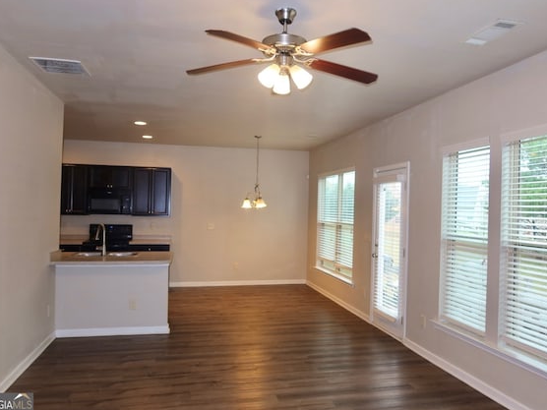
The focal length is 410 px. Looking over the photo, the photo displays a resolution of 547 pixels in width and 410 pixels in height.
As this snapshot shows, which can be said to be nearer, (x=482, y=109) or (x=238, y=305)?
(x=482, y=109)

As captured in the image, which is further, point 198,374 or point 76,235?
point 76,235

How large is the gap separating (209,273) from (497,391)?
5422mm

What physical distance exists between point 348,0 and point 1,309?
133 inches

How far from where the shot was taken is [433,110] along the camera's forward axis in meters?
4.14

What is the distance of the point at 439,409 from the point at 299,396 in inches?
42.2

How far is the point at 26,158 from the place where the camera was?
3.72 meters

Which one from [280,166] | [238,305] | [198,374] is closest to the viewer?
[198,374]

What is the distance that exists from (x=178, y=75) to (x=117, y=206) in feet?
13.0

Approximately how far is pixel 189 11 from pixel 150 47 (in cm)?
70

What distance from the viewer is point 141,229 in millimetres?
7444

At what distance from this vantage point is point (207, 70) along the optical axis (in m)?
2.34

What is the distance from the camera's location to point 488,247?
11.0ft

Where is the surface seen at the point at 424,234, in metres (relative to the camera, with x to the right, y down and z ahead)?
(1.58, 0.31, 4.28)

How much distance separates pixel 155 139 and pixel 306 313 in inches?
149

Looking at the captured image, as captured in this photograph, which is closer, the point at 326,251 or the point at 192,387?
the point at 192,387

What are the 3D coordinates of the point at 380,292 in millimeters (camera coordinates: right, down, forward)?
(1363, 1117, 5227)

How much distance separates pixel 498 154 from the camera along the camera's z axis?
129 inches

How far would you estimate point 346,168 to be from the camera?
6.33 meters

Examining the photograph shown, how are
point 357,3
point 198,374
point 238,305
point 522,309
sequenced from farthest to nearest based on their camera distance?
point 238,305 > point 198,374 > point 522,309 > point 357,3

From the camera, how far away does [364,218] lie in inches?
226

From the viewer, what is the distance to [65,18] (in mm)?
2588

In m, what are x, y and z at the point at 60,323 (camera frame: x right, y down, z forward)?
(-2.42, 1.35, 4.77)
